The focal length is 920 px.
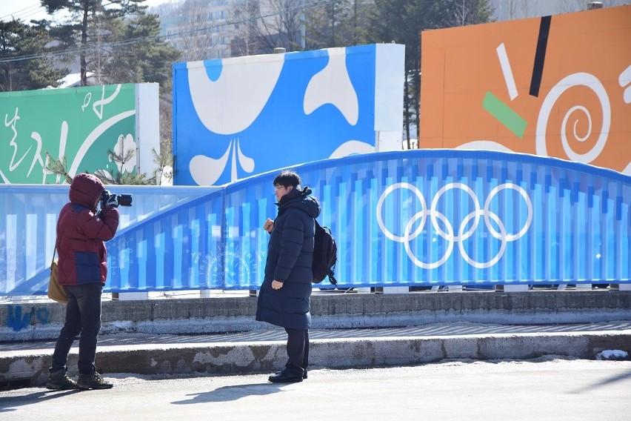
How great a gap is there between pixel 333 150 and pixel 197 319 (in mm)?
7381

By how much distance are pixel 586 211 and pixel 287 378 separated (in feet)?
14.7

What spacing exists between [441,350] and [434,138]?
995 centimetres

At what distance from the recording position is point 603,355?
8148 mm

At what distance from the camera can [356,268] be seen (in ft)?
30.9

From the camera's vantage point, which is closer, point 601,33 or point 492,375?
point 492,375

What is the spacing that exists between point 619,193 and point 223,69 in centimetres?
1009

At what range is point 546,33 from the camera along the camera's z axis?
1584 centimetres

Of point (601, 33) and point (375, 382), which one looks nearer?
point (375, 382)

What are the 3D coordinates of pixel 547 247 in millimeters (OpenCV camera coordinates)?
(2473, 398, 9773)

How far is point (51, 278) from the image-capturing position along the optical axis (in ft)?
22.0

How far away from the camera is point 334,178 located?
371 inches

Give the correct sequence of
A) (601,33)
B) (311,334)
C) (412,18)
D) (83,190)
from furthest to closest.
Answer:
1. (412,18)
2. (601,33)
3. (311,334)
4. (83,190)

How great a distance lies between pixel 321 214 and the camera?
9328mm

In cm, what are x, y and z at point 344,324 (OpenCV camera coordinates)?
(29, 117, 943)

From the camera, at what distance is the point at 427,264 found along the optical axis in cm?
955

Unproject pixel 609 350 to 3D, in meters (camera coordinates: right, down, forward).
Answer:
(2.63, 1.26, 8.21)

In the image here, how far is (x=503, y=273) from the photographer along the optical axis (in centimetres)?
970

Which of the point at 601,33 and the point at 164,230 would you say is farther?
the point at 601,33

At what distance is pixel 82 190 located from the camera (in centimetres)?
655

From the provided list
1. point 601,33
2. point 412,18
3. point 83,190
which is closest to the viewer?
point 83,190

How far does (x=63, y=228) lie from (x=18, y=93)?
1703 cm

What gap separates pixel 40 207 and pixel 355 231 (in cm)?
312
